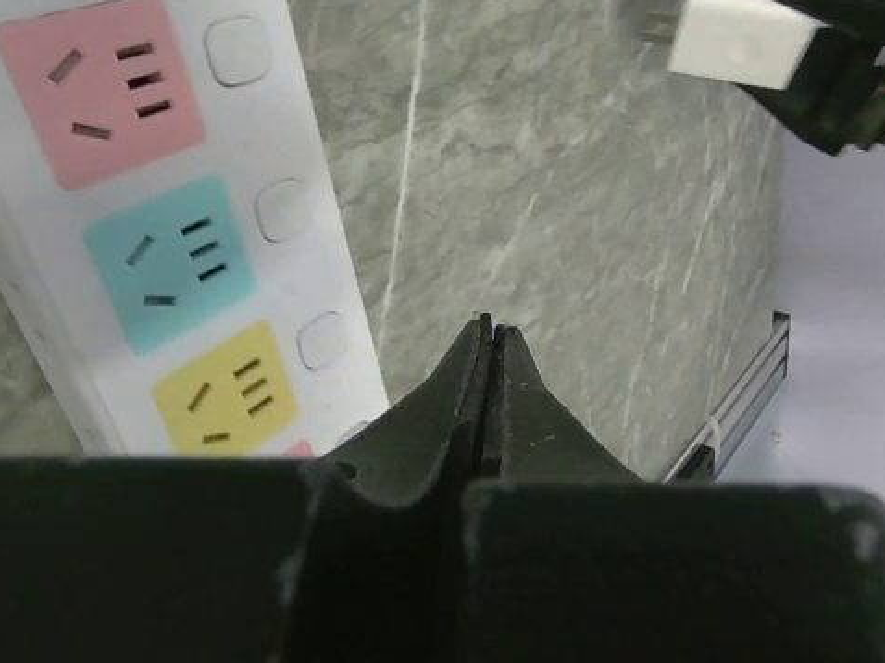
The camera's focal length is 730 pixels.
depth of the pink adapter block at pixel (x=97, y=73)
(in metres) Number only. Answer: 0.148
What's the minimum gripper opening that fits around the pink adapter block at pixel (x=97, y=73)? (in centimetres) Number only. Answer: 3.3
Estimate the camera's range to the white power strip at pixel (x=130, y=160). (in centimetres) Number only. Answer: 15.7
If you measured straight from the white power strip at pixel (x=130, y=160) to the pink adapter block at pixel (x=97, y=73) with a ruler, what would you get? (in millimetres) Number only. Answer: 19
